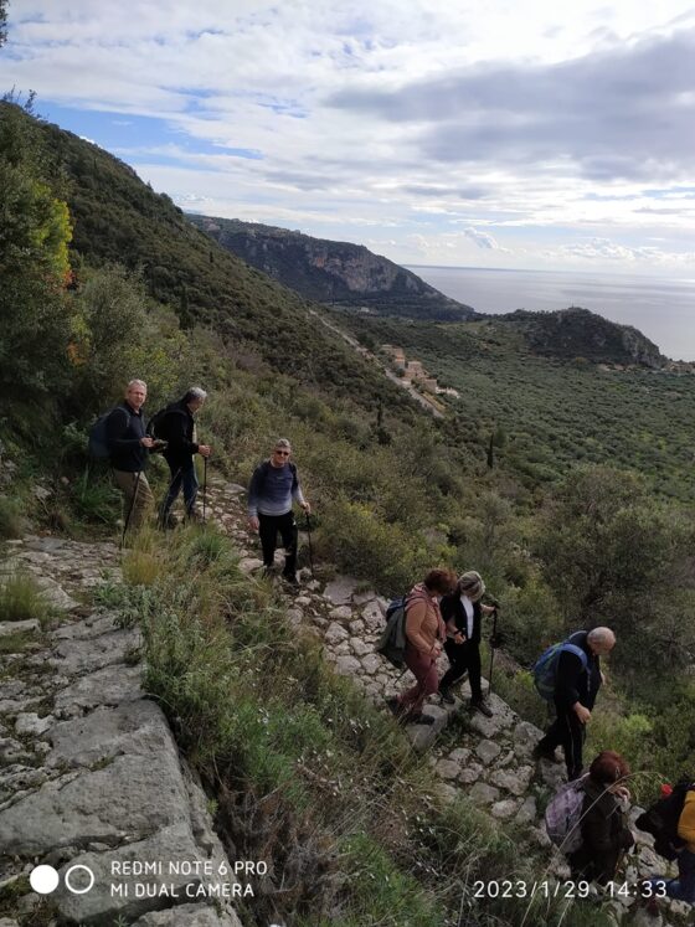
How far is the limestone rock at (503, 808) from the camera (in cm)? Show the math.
Edge pixels: (490, 809), (517, 809)
Physical size: about 22.9 cm
Size in pixels = 517 - 490 = 27 px
Focal length: about 550 px
Distance from the camera = focal length * physical size / size in pixels = 550 * 22.9 / 27 = 466.5 cm
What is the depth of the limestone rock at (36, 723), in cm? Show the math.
Edge pixels: (14, 723), (51, 725)
Physical size: about 18.4 cm
Size in pixels = sqrt((51 - 14)^2 + (725 - 723)^2) = 37 px
Distance from the camera = focal length * physical size / size in pixels = 550 * 18.4 / 37 = 273.5 cm
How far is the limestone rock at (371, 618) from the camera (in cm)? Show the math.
Edge pixels: (375, 600), (375, 632)
Physical size: about 37.1 cm
Size in pixels = 632 - 600 = 32 px
Distance from the camera = focal length * physical size / size in pixels = 550 * 37.1 / 32 = 637.7 cm
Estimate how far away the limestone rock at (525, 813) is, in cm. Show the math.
Edge pixels: (534, 797), (520, 825)
Physical size: about 26.8 cm
Size in pixels = sqrt((534 - 520)^2 + (825 - 797)^2) = 31 px
Distance from the camera = focal length * physical size / size in pixels = 550 * 26.8 / 31 = 475.5 cm
